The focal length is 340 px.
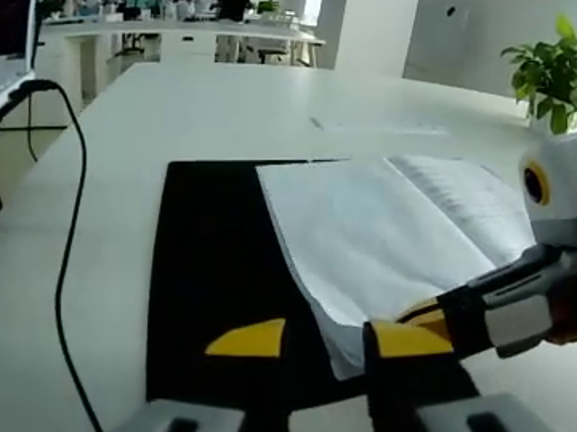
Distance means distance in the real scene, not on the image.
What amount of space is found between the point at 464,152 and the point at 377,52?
8.508 ft

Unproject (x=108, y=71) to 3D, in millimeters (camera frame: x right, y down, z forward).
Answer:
(-1947, -1423, 2949)

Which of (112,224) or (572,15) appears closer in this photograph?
(112,224)

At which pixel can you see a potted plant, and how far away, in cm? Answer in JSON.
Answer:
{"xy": [560, 76], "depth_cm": 62.8}

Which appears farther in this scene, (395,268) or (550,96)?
(550,96)

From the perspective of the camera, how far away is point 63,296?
21.7 cm

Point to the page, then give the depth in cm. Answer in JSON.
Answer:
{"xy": [372, 224], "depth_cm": 33.2}

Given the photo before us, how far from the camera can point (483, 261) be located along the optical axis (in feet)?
0.929

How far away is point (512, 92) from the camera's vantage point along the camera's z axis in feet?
7.540

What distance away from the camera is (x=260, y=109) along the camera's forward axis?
62.5 centimetres

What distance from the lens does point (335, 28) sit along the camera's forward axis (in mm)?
2604

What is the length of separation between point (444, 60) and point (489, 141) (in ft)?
9.584

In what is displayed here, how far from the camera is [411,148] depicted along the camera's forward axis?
0.539m

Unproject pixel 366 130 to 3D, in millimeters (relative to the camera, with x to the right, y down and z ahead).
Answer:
(142, -156, 593)

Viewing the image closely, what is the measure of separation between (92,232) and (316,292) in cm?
21.1

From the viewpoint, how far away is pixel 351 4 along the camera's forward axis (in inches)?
94.36

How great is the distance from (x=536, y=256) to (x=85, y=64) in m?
3.430

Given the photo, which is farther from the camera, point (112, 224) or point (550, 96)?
point (550, 96)

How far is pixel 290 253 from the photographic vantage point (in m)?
0.291
